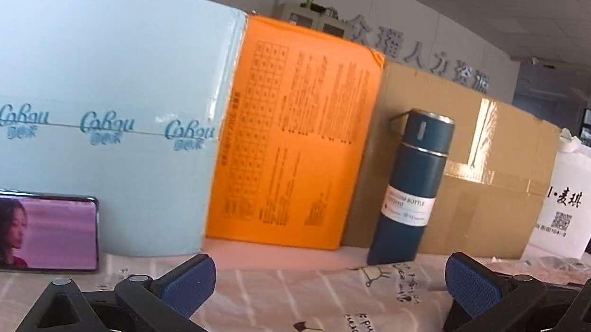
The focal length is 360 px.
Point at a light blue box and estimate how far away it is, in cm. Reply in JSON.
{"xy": [83, 109], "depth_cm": 26.2}
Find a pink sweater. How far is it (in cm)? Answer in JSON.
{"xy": [549, 273], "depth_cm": 52.2}
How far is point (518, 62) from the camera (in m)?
5.689
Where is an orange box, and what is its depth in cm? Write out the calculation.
Location: (292, 147)
Edges: (266, 243), (319, 32)
Size in the image = sqrt((319 - 266)**2 + (243 - 32)**2) = 218 px
True size ~ 28.5 cm
Depth = focal length * true size / size in the image = 360 * 28.5 / 218 = 47.1 cm
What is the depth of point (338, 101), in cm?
45.3
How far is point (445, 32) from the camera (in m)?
4.844
